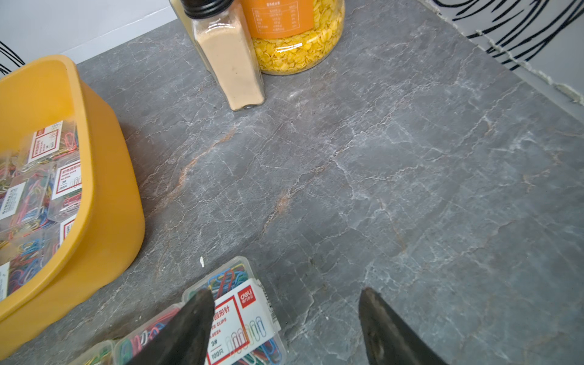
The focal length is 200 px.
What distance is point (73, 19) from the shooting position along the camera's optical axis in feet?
1.10

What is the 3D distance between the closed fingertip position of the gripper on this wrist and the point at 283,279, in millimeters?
70

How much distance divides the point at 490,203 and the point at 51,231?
14.64 inches

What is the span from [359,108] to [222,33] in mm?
142

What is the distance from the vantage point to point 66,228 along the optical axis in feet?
0.59

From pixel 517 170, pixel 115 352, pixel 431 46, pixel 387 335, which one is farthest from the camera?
pixel 431 46

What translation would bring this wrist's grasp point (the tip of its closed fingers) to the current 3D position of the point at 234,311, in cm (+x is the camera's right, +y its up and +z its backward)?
(-3.5, -2.9, -4.0)

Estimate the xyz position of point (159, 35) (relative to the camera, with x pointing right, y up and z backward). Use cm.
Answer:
(-20.8, 22.5, -33.6)

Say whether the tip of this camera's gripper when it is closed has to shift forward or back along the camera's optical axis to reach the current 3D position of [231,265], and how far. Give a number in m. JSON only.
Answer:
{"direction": "forward", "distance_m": 0.054}

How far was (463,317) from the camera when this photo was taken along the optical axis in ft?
0.44

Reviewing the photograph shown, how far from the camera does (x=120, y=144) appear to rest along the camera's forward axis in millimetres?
214

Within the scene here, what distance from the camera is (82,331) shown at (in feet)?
0.56

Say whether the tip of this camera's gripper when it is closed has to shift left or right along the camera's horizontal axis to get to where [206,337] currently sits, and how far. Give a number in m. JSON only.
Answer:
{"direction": "left", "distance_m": 0.035}

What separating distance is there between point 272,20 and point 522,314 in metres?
0.28

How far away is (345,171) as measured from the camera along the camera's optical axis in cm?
18.8

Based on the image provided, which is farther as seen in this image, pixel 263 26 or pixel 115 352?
pixel 263 26

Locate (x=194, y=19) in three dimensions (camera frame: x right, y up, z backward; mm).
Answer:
(-72, 119, -160)

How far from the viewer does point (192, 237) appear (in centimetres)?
18.9

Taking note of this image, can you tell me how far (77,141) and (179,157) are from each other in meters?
0.12

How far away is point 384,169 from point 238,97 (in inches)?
6.44

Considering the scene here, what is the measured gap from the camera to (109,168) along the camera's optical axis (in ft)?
0.57

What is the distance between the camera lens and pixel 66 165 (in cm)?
21.2

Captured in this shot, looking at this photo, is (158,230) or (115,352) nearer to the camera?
(115,352)

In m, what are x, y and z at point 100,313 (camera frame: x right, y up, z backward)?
(-0.159, -0.106, -0.176)

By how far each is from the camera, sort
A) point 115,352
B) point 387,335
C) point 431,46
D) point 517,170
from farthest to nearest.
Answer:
point 431,46, point 517,170, point 115,352, point 387,335

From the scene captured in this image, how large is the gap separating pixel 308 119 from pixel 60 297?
0.791 feet

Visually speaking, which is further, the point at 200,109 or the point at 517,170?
the point at 200,109
